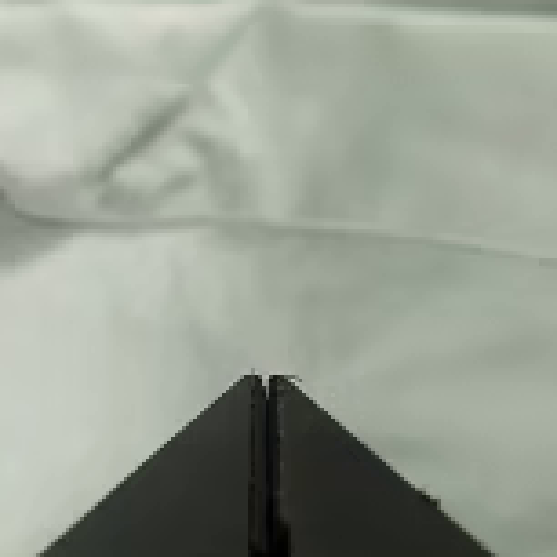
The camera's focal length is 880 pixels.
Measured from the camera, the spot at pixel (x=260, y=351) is 33cm away.
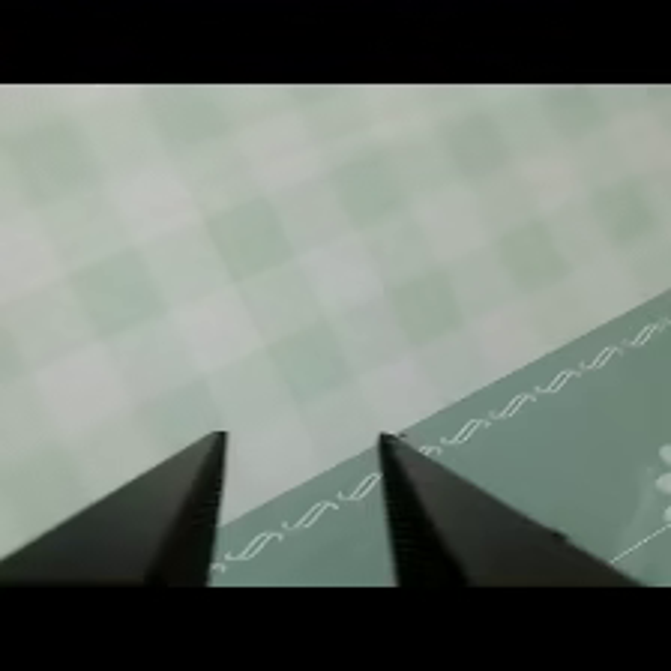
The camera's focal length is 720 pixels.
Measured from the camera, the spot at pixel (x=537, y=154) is 45cm away.
